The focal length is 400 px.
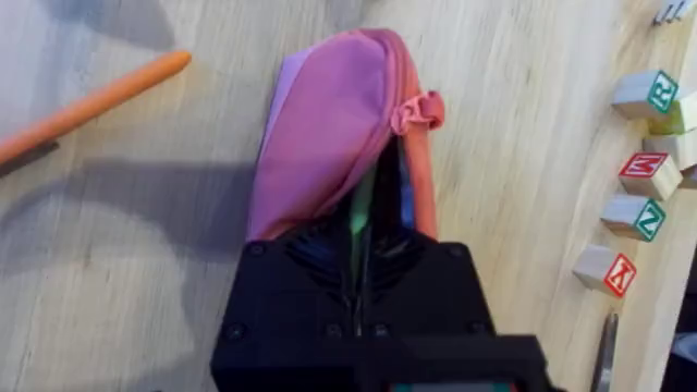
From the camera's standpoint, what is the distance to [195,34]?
0.747 feet

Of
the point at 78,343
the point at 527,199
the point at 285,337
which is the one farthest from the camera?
the point at 527,199

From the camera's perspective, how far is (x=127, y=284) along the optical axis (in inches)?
9.03

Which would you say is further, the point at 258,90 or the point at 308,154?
the point at 258,90

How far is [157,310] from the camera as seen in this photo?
23.6 cm

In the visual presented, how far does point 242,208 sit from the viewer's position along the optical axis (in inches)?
9.73

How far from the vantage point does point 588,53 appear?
332mm

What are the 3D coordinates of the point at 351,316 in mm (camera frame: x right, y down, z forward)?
(-1, 43, 136)

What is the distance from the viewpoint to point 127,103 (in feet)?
0.721

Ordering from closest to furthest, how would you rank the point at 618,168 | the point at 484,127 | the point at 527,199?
the point at 484,127 → the point at 527,199 → the point at 618,168

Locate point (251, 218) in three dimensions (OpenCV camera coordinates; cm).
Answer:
(-5.5, 1.5, 21.5)

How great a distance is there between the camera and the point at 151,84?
0.719ft

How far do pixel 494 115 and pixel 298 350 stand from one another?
24.9cm

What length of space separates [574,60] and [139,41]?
12.57 inches

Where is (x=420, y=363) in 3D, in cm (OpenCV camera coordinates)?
(1.9, 4.8, 10.9)

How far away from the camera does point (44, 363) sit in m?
0.219

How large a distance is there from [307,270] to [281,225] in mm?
49

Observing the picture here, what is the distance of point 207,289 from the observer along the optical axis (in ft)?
0.803

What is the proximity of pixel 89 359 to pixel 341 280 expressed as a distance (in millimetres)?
174

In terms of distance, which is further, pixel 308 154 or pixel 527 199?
pixel 527 199

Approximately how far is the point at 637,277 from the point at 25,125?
0.492 meters

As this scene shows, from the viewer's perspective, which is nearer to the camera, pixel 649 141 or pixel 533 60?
pixel 533 60

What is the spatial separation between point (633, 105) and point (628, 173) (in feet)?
0.197
